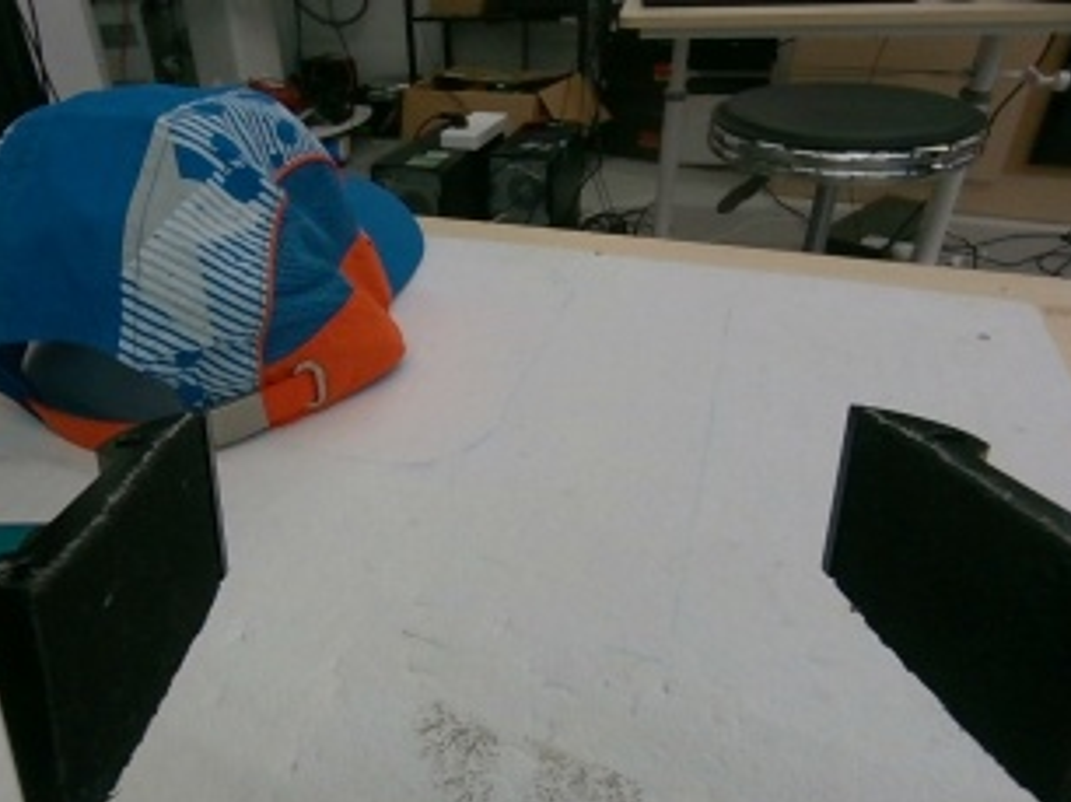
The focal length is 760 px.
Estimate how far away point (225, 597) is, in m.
0.21
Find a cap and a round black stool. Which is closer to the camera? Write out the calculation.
Cap: pixel (180, 267), depth ≈ 23.5 cm
Round black stool: pixel (838, 131), depth ≈ 86.2 cm
Depths: 23.5 < 86.2
Closer: cap
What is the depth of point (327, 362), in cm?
27.8
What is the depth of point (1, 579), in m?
0.06
